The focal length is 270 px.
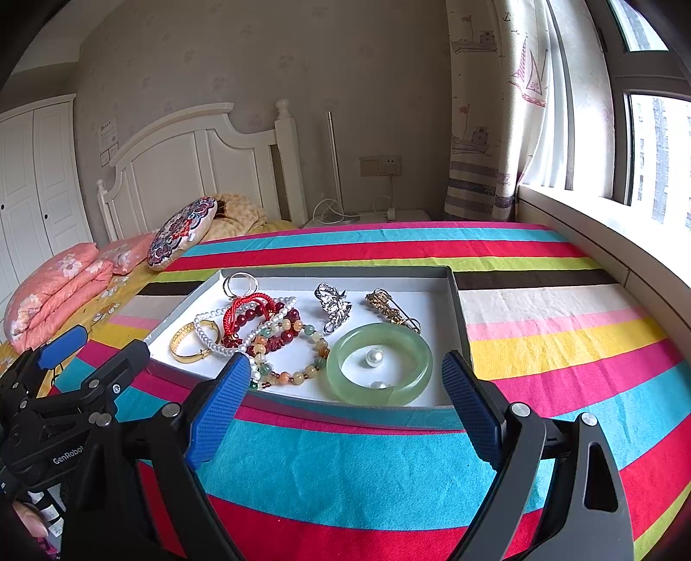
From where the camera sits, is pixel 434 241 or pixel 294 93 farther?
pixel 294 93

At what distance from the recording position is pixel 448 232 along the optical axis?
0.445 metres

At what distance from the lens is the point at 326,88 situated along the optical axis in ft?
2.924

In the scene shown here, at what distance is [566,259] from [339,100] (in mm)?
1020

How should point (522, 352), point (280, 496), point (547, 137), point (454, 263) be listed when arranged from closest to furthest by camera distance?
point (280, 496) < point (522, 352) < point (454, 263) < point (547, 137)

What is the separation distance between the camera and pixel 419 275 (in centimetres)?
27.6

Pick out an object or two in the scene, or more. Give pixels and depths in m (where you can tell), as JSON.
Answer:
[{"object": "green jade bangle", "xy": [380, 365]}, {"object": "gold bangle", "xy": [190, 341]}, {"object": "shallow grey box", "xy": [436, 316], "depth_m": 0.245}, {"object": "mixed bead bracelet", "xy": [298, 345]}, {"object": "gold pin", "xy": [391, 309], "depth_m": 0.254}, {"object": "silver brooch", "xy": [335, 302], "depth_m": 0.265}]

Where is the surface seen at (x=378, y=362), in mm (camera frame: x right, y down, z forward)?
(24, 61, 203)

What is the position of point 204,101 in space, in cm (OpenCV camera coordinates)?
(-70.0, -90.5, 93.5)

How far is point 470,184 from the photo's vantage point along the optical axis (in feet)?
2.430

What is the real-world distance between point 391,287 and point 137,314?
379 mm

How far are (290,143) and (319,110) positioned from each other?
192mm

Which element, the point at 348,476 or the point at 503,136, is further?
the point at 503,136

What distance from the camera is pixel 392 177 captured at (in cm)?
106.8

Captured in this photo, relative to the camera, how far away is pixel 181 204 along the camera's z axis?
119.4 cm

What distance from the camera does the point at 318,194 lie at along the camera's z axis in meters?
1.137

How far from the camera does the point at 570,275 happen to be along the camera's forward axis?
27.8cm

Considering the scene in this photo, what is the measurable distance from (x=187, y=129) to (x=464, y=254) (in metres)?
1.361
